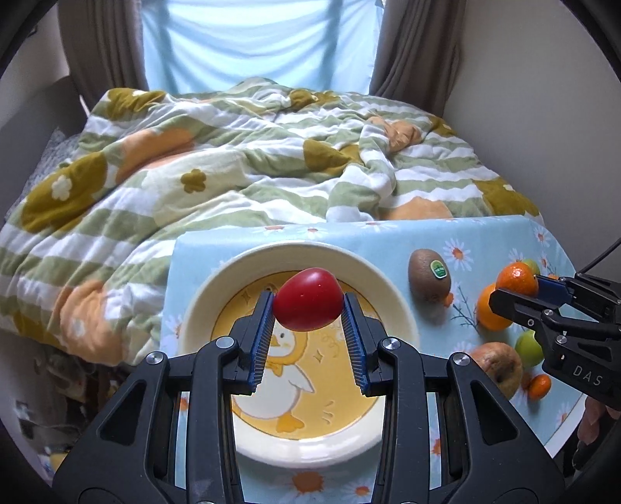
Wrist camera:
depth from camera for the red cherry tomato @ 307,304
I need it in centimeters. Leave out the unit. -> 10.3
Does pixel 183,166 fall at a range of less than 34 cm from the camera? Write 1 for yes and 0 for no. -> 0
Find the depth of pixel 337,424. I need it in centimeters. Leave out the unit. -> 15.4
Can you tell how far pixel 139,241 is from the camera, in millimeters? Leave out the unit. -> 460
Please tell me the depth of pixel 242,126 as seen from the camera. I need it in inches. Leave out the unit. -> 27.7
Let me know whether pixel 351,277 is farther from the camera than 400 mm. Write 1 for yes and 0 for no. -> 0
